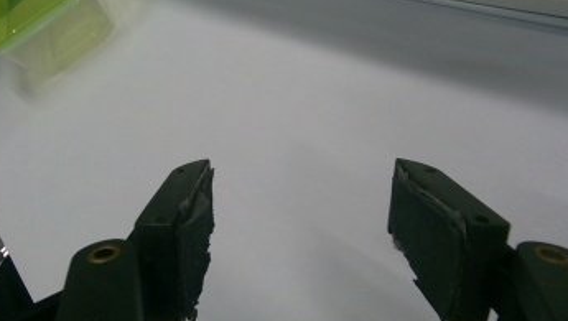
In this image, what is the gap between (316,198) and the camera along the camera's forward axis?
0.594ft

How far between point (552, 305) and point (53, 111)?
13.51 inches

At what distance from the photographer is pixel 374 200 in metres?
0.17

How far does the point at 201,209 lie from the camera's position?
0.08 metres

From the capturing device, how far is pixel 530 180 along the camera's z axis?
153mm

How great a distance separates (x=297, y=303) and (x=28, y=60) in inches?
13.73

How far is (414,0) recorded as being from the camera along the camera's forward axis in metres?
0.22

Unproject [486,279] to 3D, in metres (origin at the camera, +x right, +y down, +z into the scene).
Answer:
(0.040, 0.023, 0.071)

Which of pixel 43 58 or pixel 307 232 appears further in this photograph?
pixel 43 58

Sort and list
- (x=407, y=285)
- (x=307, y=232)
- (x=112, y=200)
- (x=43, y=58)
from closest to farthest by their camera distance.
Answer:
(x=407, y=285) < (x=307, y=232) < (x=112, y=200) < (x=43, y=58)

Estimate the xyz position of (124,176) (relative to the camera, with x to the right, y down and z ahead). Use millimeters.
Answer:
(-106, 11, 233)

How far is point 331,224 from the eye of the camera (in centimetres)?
17.2

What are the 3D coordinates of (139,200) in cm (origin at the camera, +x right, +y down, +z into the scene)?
(-9.0, 2.5, 21.9)

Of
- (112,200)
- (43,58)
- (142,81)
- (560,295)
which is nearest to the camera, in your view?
(560,295)

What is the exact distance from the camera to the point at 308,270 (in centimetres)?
16.5

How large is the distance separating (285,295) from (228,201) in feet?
0.20

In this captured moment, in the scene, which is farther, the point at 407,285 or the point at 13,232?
the point at 13,232

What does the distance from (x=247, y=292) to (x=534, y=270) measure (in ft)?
0.42

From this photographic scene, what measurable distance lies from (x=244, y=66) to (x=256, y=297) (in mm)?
151

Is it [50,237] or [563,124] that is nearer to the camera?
[563,124]

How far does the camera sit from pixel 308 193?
18.4 centimetres

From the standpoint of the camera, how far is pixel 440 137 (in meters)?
0.17

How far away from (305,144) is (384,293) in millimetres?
87
